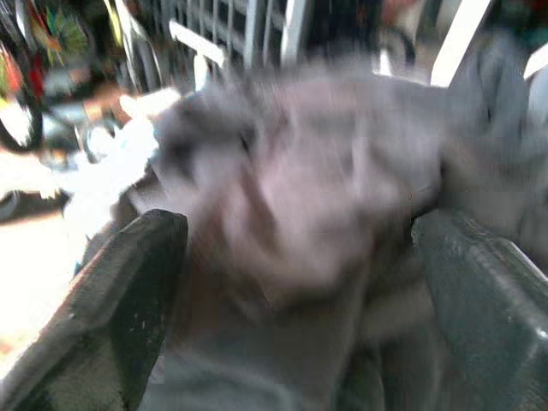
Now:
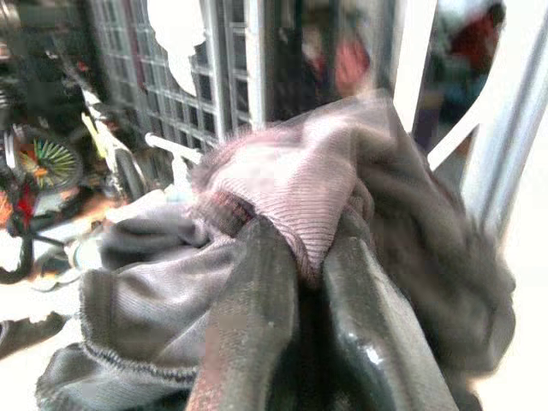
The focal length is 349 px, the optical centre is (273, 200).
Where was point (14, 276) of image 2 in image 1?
[22, 147]
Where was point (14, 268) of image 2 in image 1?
[23, 139]
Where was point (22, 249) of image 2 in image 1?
[31, 122]
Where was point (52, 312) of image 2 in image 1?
[60, 189]
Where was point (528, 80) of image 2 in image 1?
out of view
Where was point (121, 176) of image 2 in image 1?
[137, 64]
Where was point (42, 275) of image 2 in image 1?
[51, 152]
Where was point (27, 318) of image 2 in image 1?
[38, 193]
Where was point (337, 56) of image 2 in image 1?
out of view
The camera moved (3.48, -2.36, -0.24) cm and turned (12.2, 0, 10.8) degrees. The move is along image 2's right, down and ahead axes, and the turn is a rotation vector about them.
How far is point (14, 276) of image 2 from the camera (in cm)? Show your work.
Same point in image 1: (22, 147)
Lens distortion: small
Corrected for the turn = (22, 147) rotated by (-12.2, 0, -10.8) degrees = (22, 269)
Parallax in x = 22 − 14 = 8 px, too small to triangulate
Depth by eye ≈ 118.3 cm
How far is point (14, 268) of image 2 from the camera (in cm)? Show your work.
Same point in image 1: (23, 139)
Lens distortion: small
Corrected for the turn = (23, 139) rotated by (-12.2, 0, -10.8) degrees = (23, 261)
Parallax in x = 23 − 14 = 9 px, too small to triangulate
Depth by eye ≈ 120.6 cm
